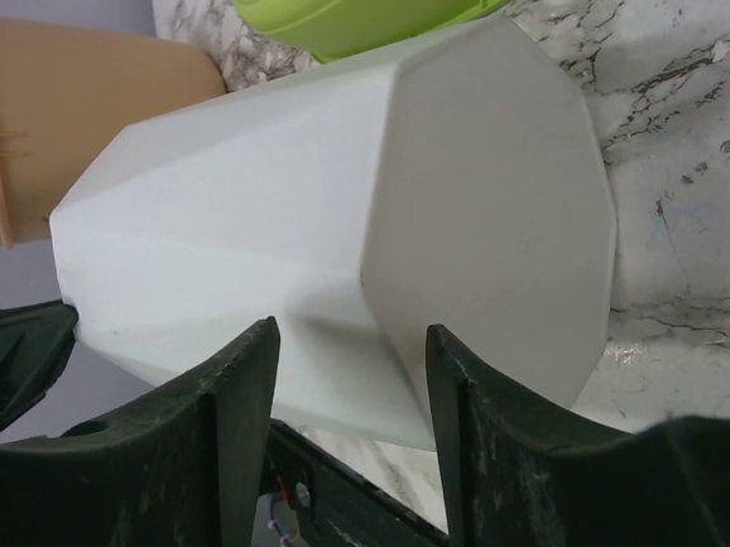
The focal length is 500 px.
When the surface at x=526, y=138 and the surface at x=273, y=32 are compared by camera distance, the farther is the surface at x=273, y=32.
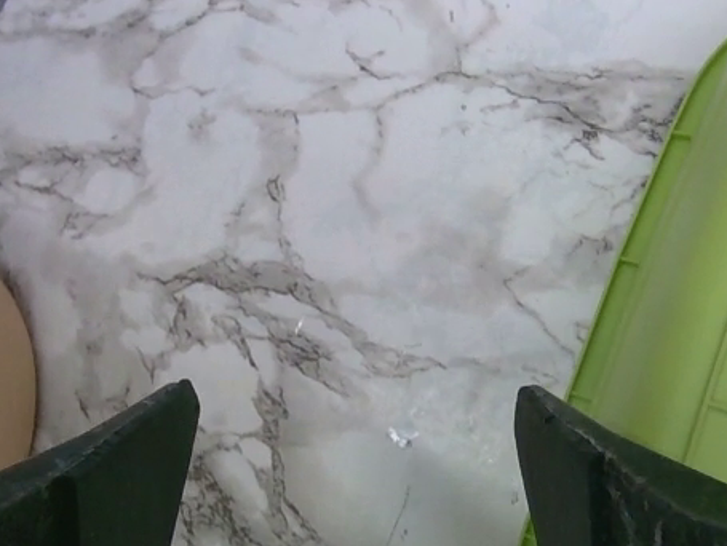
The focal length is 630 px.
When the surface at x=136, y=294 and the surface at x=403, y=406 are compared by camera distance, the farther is the surface at x=136, y=294.
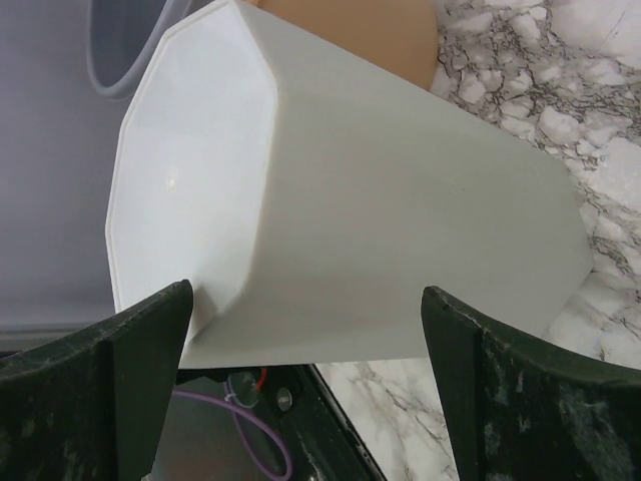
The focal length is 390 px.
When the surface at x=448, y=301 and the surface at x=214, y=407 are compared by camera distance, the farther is the surface at x=214, y=407.
